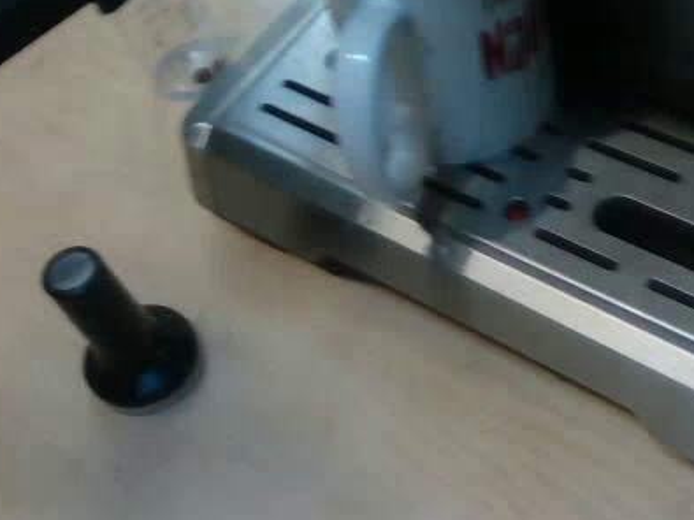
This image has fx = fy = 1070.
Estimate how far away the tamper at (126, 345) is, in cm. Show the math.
True span ≈ 7.2 cm
Endpoints: (43, 285), (183, 387)
Span in the image = √((183 - 43)² + (387 - 285)²) = 173 px
Distance from the camera = focal length × true span / span in the image = 1070 × 7.2 / 173 = 44.5 cm
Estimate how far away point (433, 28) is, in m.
0.371
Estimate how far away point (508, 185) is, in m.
0.424
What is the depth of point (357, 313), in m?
0.472
